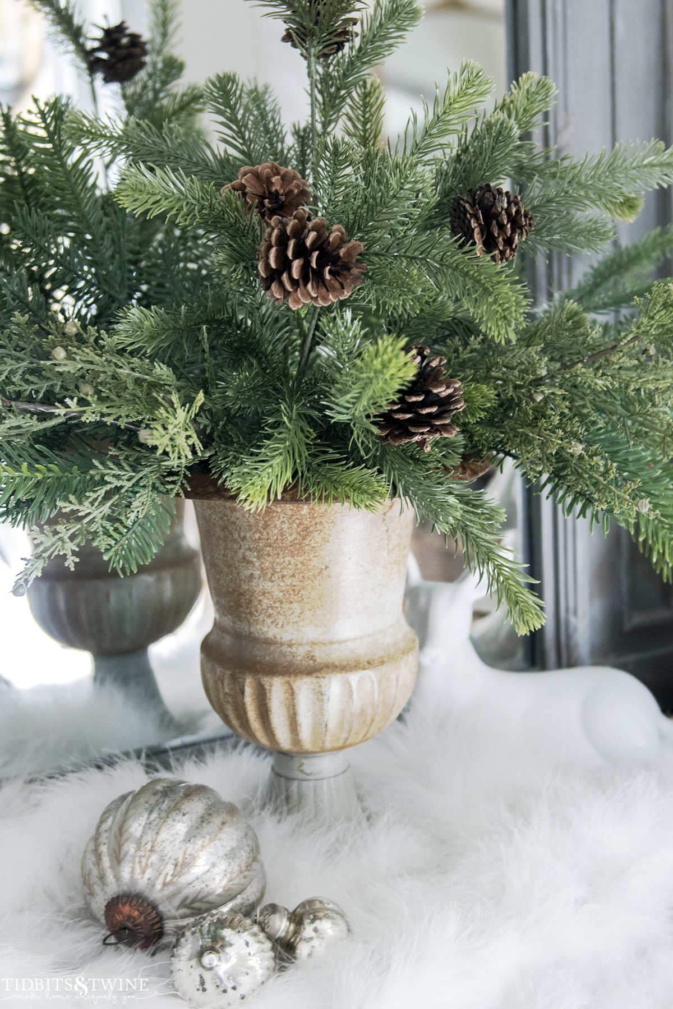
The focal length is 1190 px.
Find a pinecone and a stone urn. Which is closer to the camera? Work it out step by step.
Pinecone: pixel (308, 261), depth ≈ 63.8 cm
Stone urn: pixel (307, 635), depth ≈ 80.4 cm
Depths: 63.8 < 80.4
Closer: pinecone
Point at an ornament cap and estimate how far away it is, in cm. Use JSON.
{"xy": [132, 921], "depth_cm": 73.7}
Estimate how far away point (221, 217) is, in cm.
68.6
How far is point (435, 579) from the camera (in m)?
1.085
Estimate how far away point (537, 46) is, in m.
1.057
